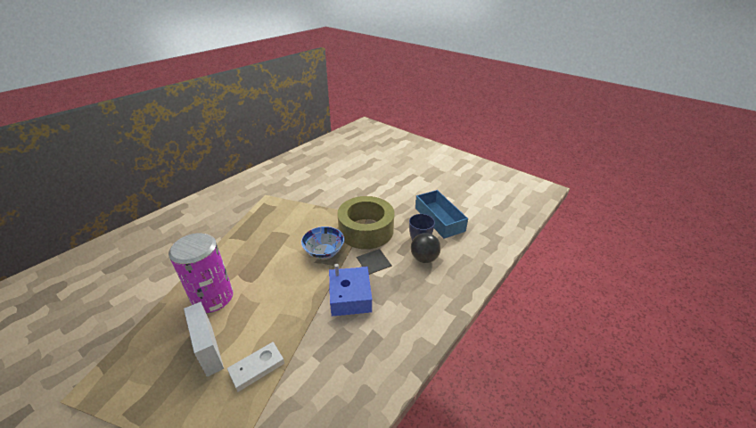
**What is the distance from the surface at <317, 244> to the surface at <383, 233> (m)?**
About 0.133 m.

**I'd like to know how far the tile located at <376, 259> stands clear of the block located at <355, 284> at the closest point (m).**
About 0.012 m.

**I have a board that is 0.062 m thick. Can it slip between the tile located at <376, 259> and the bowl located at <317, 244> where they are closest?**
Nope.

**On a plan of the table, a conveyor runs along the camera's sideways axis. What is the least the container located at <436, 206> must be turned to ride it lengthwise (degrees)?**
About 64°.

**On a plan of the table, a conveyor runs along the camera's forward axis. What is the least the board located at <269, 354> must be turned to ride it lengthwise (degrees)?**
About 52°.

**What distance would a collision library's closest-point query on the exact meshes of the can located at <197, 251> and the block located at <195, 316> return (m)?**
About 0.024 m.

